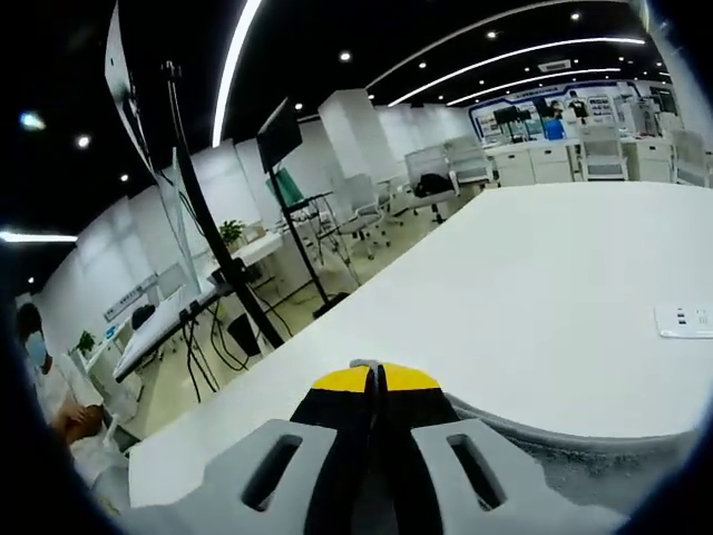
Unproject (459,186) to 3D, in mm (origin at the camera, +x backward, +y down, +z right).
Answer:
(-2291, -769, 962)

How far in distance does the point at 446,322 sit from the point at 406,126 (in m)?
5.980

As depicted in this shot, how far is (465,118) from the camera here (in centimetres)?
551.3

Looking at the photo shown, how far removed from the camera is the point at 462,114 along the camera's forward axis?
5484 mm

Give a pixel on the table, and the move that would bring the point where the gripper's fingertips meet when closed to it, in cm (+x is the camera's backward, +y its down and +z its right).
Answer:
(535, 290), offset (-10.4, -1.8, 19.0)

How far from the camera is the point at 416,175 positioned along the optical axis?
2.458m

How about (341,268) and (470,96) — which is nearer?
(341,268)

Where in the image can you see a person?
(45, 390)

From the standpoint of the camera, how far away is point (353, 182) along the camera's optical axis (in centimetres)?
316.5

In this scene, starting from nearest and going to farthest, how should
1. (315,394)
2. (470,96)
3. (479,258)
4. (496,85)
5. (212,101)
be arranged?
(315,394) → (479,258) → (212,101) → (496,85) → (470,96)

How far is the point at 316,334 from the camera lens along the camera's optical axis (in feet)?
1.093

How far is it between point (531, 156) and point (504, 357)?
7.810 ft

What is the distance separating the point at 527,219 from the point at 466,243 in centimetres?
15.8

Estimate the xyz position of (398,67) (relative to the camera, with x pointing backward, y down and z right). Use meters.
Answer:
(-3.241, -3.511, 0.542)

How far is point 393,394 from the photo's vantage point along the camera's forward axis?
2.97 inches

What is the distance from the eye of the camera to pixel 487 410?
13.8 centimetres

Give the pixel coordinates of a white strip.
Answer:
[682, 321]

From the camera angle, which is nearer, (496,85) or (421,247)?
(421,247)

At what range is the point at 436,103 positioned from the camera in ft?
17.616

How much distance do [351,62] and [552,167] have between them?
10.802 ft
